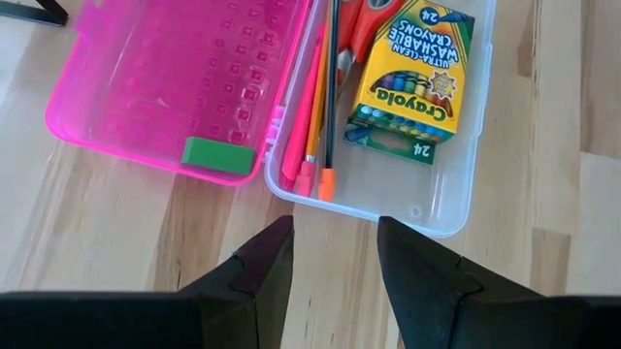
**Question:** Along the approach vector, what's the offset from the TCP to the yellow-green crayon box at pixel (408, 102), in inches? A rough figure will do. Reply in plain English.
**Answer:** The along-axis distance from the fingertips to the yellow-green crayon box at pixel (408, 102) works out to 5 inches.

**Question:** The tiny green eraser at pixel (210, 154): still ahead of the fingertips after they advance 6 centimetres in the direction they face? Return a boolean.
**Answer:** True

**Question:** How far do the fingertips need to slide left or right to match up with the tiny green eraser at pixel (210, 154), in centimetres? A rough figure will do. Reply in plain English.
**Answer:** With respect to the gripper tips, the lateral displacement of the tiny green eraser at pixel (210, 154) is 8 centimetres to the left.

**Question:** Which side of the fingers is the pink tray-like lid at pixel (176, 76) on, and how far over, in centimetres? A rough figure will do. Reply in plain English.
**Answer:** Compared with the fingertips, the pink tray-like lid at pixel (176, 76) sits off to the side by 11 centimetres to the left.

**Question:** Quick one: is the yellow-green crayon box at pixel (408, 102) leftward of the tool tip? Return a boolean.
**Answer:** False

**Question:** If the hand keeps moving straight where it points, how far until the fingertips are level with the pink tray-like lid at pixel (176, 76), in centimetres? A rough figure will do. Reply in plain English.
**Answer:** Looking down the gripper's axis, the fingertips are behind the pink tray-like lid at pixel (176, 76) by 15 centimetres.

